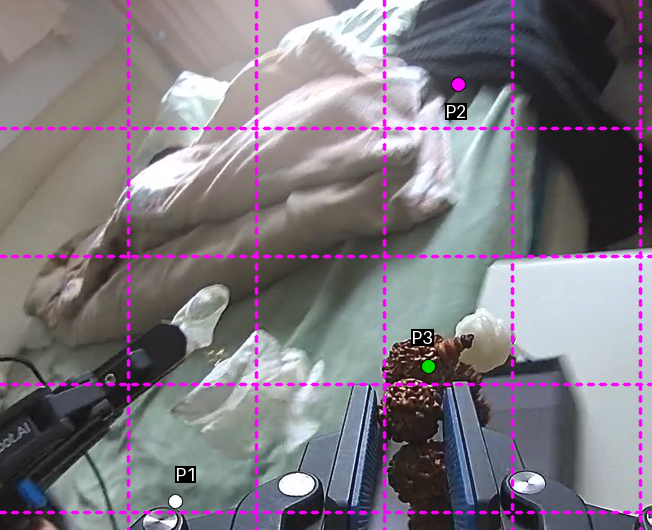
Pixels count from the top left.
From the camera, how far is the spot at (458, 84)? roughly 0.592 m
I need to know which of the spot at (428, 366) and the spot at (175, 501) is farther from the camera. the spot at (175, 501)
